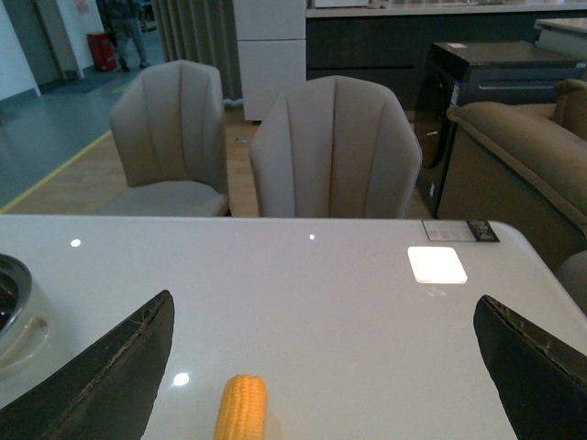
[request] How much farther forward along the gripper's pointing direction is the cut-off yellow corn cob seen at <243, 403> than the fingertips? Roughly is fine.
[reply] The cut-off yellow corn cob seen at <243, 403> is 15 cm ahead.
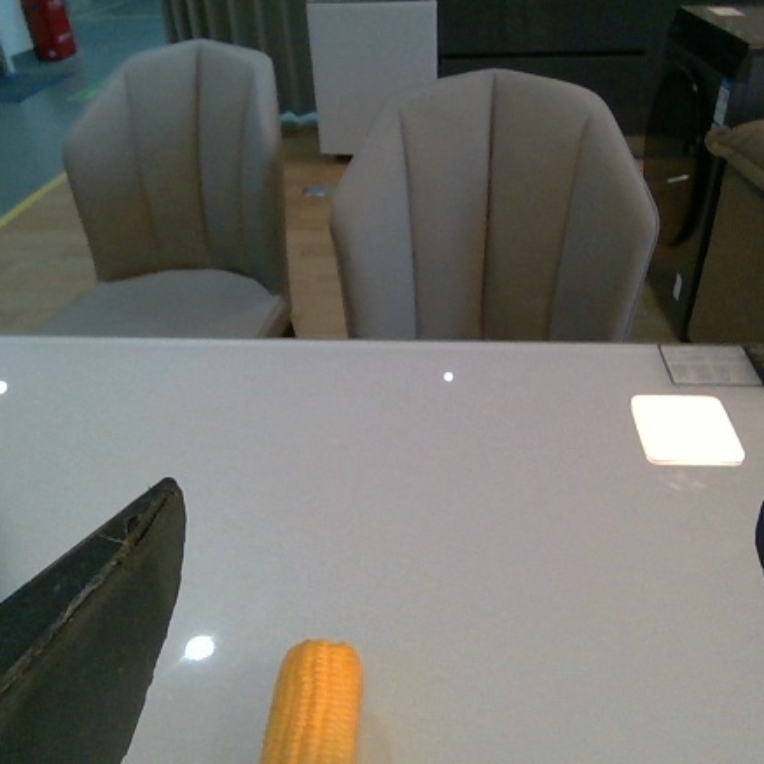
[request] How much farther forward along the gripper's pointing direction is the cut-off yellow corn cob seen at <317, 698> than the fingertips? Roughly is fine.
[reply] The cut-off yellow corn cob seen at <317, 698> is 15 cm ahead.
